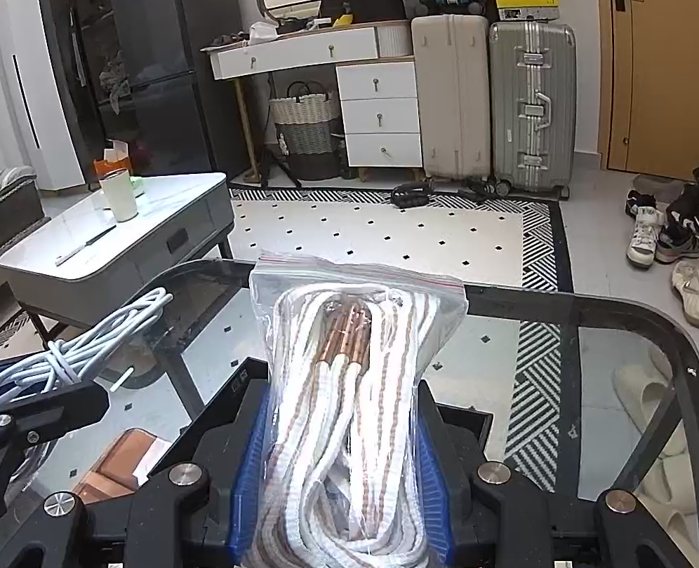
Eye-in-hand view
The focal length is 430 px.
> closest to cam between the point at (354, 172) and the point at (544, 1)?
the point at (544, 1)
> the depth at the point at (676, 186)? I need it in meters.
approx. 1.66 meters
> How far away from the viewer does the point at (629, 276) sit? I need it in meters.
approx. 1.15 meters
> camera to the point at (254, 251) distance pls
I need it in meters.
approx. 1.52 meters
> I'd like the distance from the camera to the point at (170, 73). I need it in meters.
approx. 1.85 meters
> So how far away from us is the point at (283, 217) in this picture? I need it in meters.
approx. 1.74 meters
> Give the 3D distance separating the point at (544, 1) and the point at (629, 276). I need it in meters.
approx. 1.09 meters
